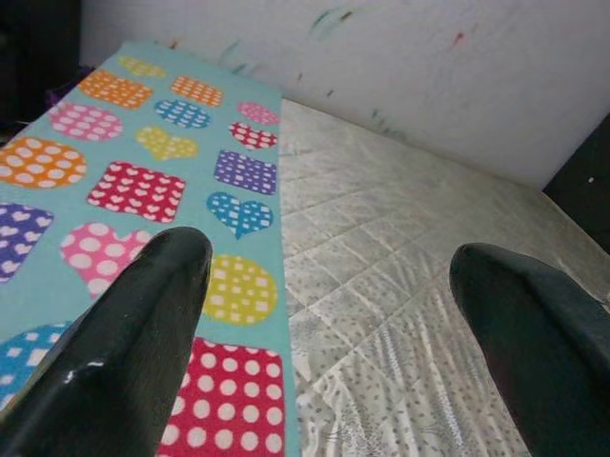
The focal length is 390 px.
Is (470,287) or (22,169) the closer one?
(470,287)

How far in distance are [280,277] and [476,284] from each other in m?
0.526

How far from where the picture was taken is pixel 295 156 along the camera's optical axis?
0.961 meters

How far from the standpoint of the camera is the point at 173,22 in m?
1.129

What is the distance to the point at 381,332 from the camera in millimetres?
597

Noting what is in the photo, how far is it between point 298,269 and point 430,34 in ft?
3.218

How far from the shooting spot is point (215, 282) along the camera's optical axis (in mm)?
546

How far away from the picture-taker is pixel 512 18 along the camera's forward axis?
1.221 m

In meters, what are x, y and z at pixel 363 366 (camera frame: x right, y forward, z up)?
(0.072, 0.534, -0.188)

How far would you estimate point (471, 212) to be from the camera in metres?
1.130

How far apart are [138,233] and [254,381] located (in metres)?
0.271

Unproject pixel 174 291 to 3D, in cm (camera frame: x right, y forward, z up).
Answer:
(-2.6, 7.5, -1.2)

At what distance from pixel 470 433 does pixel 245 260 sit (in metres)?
0.391

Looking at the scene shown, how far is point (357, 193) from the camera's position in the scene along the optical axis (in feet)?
3.075

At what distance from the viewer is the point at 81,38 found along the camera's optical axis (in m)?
1.130

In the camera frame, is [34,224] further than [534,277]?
Yes

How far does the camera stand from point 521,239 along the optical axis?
1.130 m

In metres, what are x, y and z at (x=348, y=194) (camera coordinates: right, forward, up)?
(0.088, 0.913, 0.080)

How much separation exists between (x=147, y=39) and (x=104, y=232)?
85.7cm

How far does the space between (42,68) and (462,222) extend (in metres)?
1.147

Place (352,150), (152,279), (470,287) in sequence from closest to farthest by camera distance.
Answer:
(152,279)
(470,287)
(352,150)

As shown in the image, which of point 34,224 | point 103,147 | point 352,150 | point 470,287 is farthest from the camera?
point 352,150

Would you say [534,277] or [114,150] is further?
[114,150]
